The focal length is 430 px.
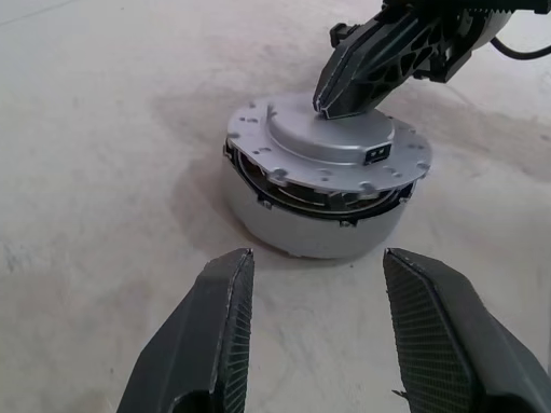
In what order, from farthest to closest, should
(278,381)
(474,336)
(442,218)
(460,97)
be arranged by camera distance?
(460,97) > (442,218) > (278,381) > (474,336)

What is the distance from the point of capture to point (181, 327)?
69 mm

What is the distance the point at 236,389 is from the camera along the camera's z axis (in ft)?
0.234

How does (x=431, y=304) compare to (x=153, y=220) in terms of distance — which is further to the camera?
(x=153, y=220)

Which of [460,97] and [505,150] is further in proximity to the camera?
[460,97]

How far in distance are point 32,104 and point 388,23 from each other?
0.193 m

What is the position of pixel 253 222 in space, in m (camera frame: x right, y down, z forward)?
(-0.009, 0.007, 0.184)

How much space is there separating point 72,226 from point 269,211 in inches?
3.33

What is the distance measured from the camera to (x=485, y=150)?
0.279m

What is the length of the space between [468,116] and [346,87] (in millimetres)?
161

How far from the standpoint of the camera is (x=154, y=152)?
0.736ft

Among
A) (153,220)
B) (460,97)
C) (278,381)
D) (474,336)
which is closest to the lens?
(474,336)

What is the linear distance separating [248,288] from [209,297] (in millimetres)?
19

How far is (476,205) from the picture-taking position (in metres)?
0.236

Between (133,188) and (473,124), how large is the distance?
0.236 metres

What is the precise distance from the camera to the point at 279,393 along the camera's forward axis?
0.474 ft

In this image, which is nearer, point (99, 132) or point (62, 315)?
point (62, 315)

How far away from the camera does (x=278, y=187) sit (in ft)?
0.573

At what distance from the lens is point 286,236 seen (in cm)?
17.9

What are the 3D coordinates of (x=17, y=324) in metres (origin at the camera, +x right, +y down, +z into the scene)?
(-0.091, 0.042, 0.148)

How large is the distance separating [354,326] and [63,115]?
18.9cm

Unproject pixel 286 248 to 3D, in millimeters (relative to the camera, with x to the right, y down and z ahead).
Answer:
(5, 18, 183)

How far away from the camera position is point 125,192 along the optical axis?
0.659 ft
